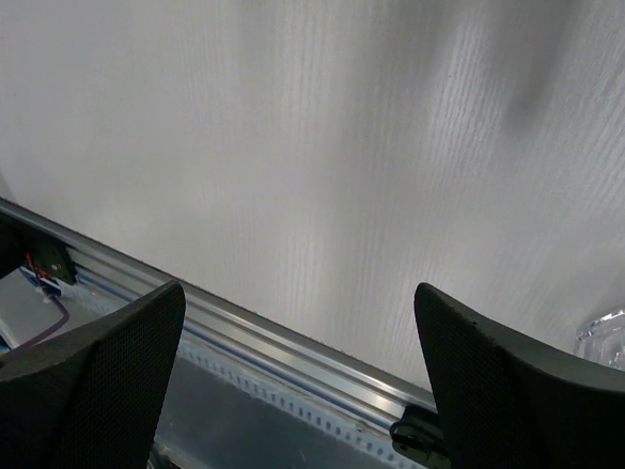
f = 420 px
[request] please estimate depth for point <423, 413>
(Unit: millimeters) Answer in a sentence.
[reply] From where the picture was taken, point <423, 413> is about 335 mm away.
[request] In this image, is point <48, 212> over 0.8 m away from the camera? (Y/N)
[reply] N
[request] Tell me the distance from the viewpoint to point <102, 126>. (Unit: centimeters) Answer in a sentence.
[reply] The distance from the camera to point <102, 126> is 31.6 cm.
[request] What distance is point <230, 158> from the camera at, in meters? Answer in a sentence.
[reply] Along the camera's viewing axis, point <230, 158> is 0.273 m out.
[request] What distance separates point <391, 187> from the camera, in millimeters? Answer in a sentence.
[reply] The z-distance from the camera to point <391, 187> is 229 mm.
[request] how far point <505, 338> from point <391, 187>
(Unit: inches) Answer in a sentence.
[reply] Taking depth into account, point <505, 338> and point <391, 187> are 5.7 in apart.
